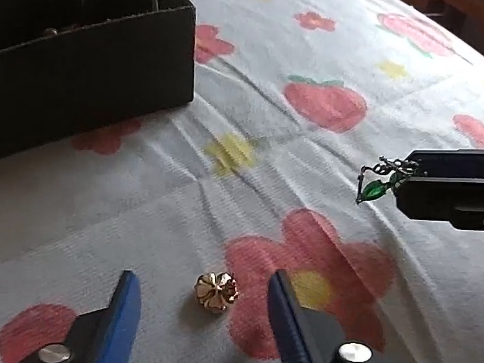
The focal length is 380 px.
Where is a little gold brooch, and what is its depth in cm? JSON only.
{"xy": [217, 294], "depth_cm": 12.5}
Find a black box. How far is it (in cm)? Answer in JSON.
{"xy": [57, 55], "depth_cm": 14.2}
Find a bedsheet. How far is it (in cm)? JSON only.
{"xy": [330, 55], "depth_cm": 23.7}
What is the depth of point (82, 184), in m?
0.16
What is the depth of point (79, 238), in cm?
14.2
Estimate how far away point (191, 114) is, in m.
0.19
